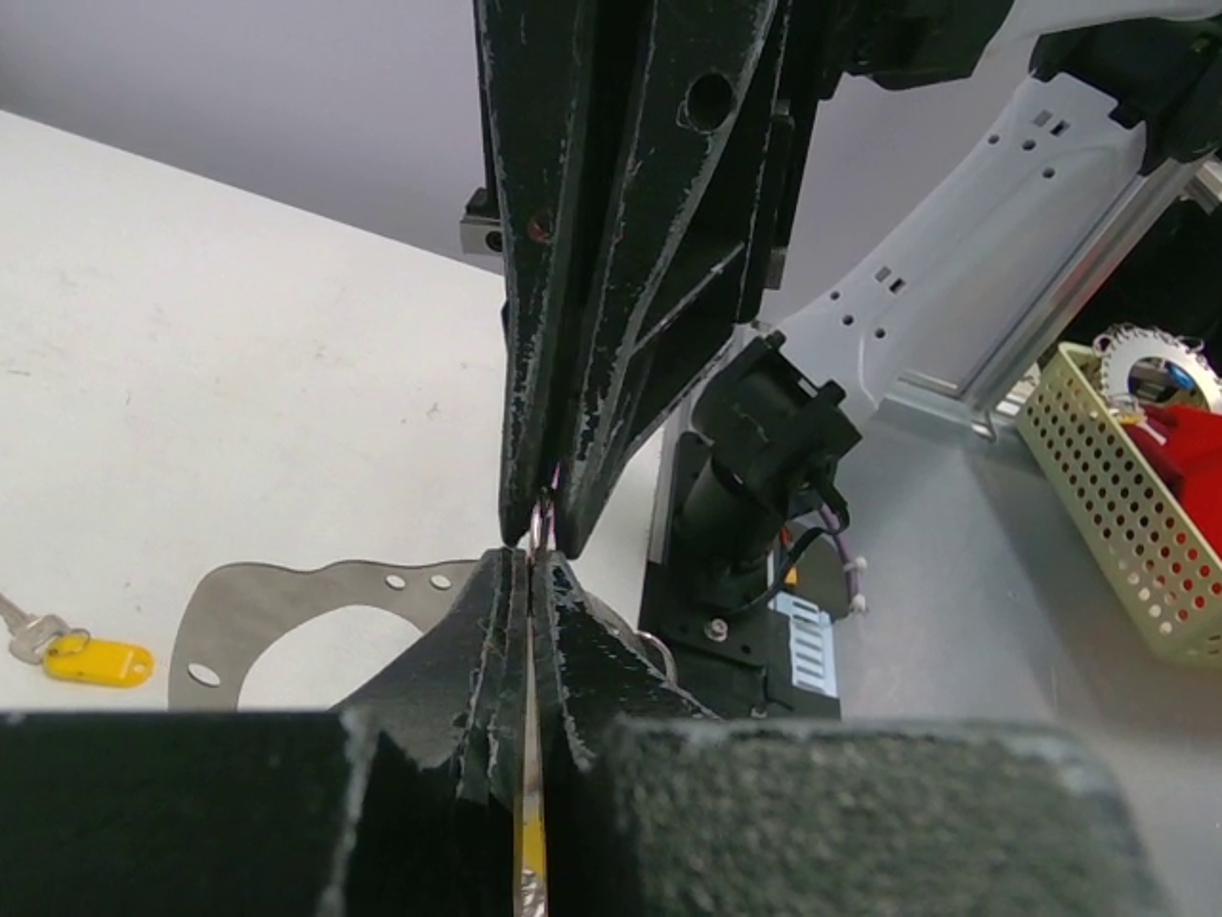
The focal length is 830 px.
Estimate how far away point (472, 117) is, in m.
0.716
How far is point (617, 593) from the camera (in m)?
0.515
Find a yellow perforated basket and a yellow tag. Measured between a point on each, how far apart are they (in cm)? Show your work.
Yellow perforated basket: at (1205, 625), depth ≈ 57.1 cm
Yellow tag: at (86, 660), depth ≈ 39.4 cm
Difference across the image ≈ 68.3 cm
Depth difference = 57.1 - 39.4 = 17.7 cm
Distance = sqrt(difference across the image^2 + depth difference^2) = sqrt(68.3^2 + 17.7^2) = 70.6 cm
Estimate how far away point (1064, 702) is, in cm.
55.3
